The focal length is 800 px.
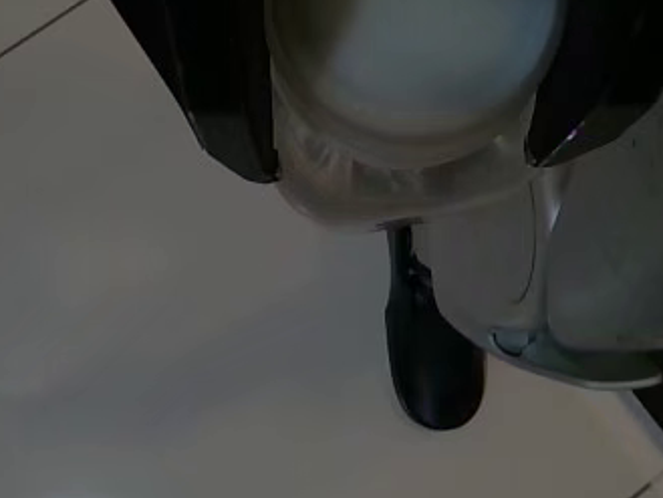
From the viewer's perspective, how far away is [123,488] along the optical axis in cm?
56.7

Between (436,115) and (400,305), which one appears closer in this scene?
(436,115)

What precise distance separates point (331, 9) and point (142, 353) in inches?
20.54

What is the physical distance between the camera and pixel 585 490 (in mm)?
579

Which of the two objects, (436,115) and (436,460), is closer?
(436,115)

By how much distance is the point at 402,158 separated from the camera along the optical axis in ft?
0.343

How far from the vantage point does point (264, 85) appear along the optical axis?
9.3 centimetres

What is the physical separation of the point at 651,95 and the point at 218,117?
0.155 feet

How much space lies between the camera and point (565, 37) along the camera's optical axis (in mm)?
96

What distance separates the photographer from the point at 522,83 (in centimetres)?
9.9

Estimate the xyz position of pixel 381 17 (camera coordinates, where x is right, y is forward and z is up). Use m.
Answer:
(0.006, 0.095, 0.027)

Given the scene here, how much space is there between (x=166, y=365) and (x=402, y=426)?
7.02 inches

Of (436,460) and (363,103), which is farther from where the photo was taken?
(436,460)

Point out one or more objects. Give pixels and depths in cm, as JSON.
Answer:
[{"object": "pale round-capped bottle", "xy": [412, 5], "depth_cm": 9.4}]

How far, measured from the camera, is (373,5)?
0.309 feet

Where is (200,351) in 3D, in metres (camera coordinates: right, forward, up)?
(-0.096, 0.587, -0.076)

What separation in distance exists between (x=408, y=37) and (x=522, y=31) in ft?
0.045

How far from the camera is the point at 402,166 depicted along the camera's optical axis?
107 millimetres
